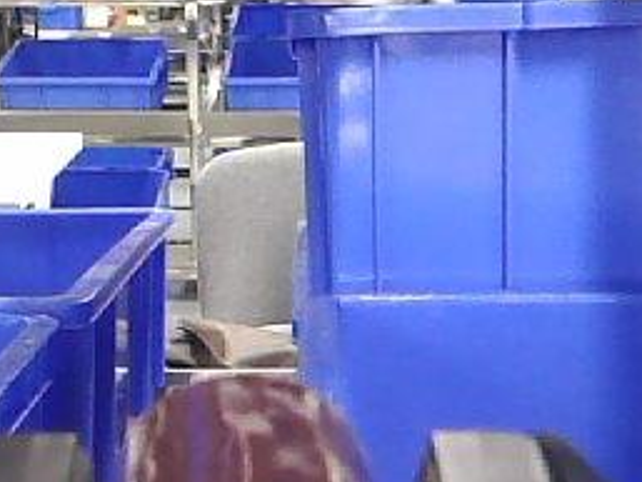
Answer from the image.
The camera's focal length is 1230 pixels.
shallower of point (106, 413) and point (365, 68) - point (365, 68)
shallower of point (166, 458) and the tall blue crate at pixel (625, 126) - point (166, 458)
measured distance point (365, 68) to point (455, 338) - 5.4 in
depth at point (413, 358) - 23.4 in
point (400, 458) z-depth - 24.1 in
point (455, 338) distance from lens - 23.3 in
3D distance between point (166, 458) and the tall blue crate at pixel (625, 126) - 20.6 in
